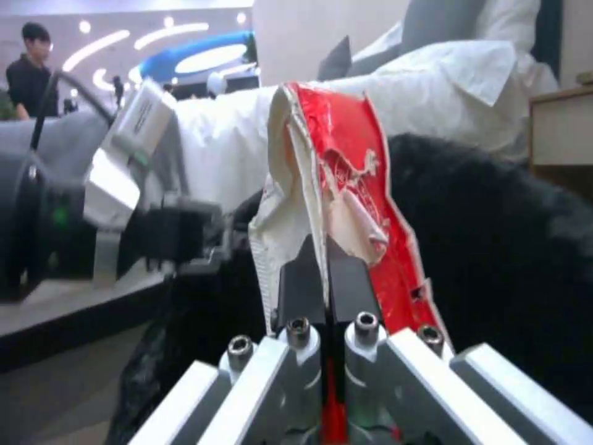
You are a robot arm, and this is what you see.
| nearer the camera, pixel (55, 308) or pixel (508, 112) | Pixel (55, 308). |
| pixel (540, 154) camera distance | 96.3 centimeters. |
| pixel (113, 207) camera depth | 18.5 centimeters. |
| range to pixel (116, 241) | 18.6 centimeters. |
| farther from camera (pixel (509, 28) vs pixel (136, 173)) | Pixel (509, 28). |
